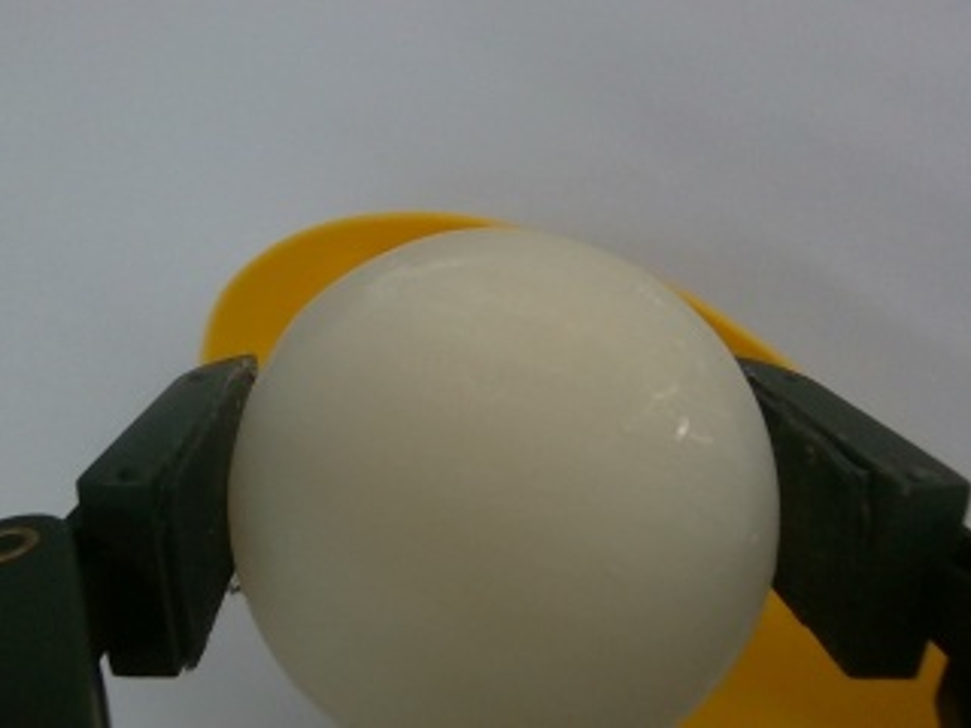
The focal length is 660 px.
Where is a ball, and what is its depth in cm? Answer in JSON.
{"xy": [502, 483], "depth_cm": 7.3}
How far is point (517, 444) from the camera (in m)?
0.073
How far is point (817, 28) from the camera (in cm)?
16.2
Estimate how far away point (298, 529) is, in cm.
8.0
